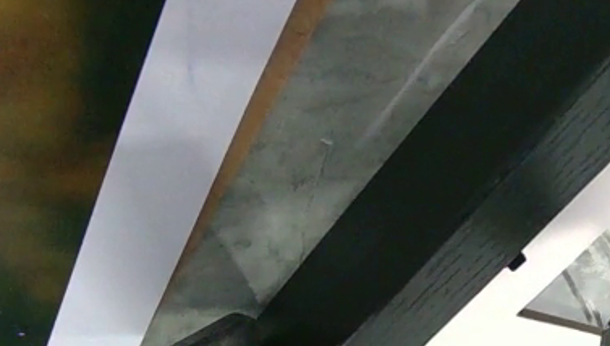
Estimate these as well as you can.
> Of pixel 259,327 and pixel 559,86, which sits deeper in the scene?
pixel 259,327
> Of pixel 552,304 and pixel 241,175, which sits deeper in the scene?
pixel 552,304
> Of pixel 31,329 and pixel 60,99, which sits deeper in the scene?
pixel 31,329
